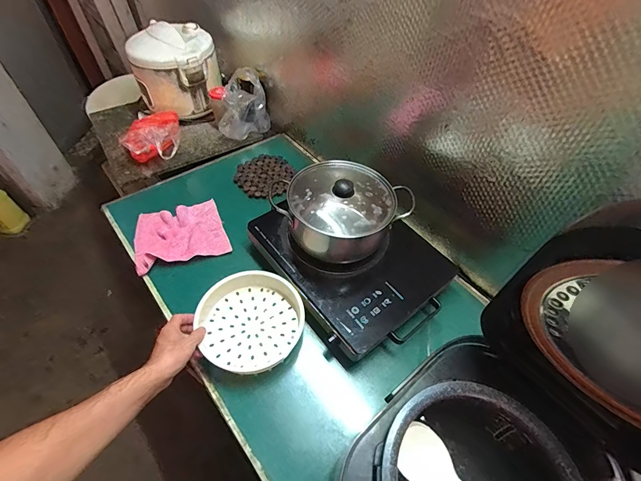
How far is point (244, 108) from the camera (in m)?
1.013
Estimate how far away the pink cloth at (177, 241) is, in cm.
82.4
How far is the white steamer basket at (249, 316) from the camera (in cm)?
69.3
